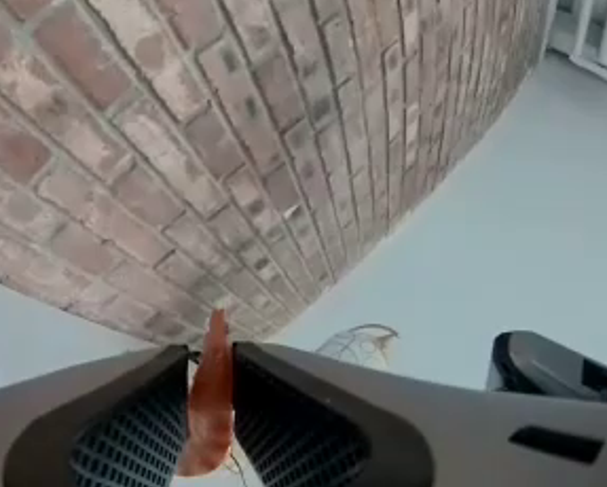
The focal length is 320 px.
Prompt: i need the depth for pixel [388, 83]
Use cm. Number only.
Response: 55.1

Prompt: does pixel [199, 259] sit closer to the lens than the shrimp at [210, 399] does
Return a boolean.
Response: false

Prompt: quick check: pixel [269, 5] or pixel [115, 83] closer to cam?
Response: pixel [115, 83]

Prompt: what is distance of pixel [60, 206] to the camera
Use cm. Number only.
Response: 28.9

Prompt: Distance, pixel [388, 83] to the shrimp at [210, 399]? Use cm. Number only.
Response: 59.2

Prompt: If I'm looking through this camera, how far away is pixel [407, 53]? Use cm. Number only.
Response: 53.4

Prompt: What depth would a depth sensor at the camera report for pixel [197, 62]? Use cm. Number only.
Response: 29.3

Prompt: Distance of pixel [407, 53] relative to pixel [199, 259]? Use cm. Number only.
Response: 52.5

